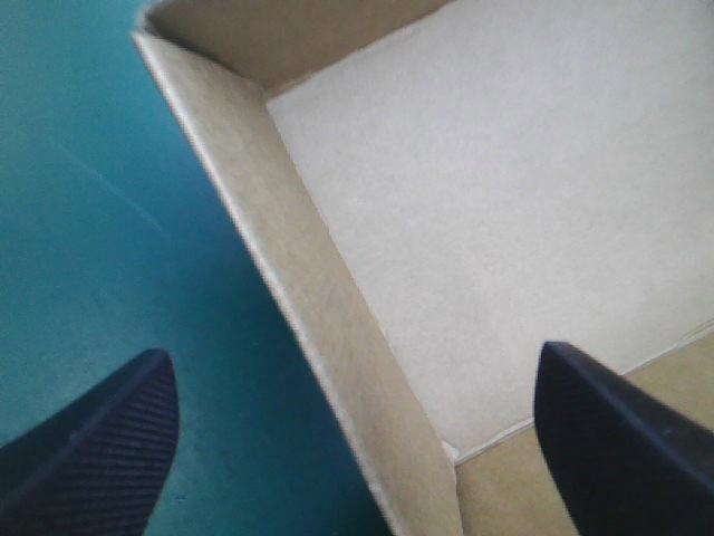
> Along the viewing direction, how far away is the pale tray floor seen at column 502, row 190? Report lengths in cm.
24.0
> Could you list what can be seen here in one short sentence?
An open cardboard box with a pale inside bottom, a blue-green surface, and two dark gripper fingers are in view.
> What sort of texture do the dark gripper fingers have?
Fine parallel ridges
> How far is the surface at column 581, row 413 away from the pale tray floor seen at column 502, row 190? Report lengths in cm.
15.3
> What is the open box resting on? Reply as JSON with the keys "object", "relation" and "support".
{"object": "open box", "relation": "on", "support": "blue-green surface"}
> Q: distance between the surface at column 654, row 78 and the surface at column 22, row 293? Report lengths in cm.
28.3
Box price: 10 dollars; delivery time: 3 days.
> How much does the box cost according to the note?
10 dollars
